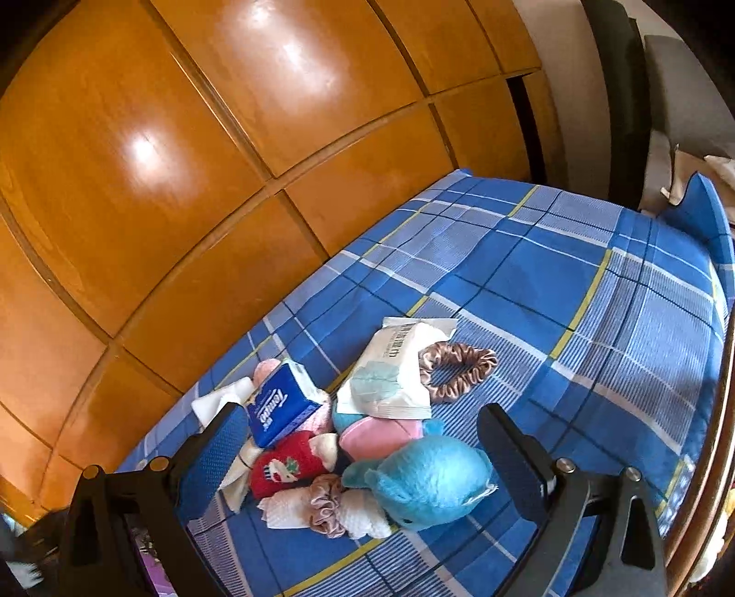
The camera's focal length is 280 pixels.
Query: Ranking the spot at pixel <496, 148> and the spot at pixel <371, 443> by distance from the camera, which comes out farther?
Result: The spot at pixel <496, 148>
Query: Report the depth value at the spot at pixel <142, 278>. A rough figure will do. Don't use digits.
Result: Thirty-four centimetres
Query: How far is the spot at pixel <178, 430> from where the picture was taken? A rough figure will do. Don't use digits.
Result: Thirty-six centimetres
